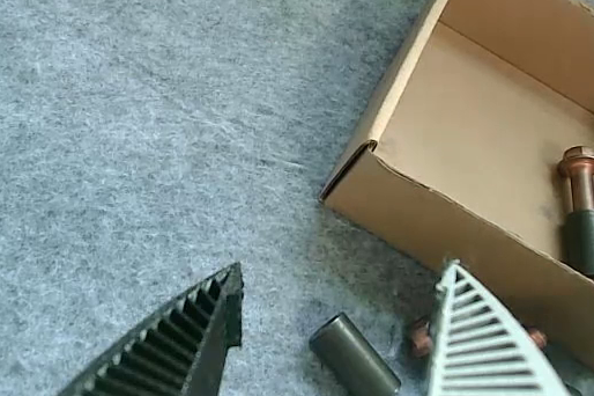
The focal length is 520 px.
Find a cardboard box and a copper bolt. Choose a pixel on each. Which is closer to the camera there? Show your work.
Cardboard box: pixel (506, 75), depth ≈ 29.4 cm
Copper bolt: pixel (578, 165), depth ≈ 26.0 cm
Comparison: 26.0 < 29.4
Closer: copper bolt
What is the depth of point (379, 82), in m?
0.271
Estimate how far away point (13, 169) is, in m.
0.205
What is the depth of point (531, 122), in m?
0.284
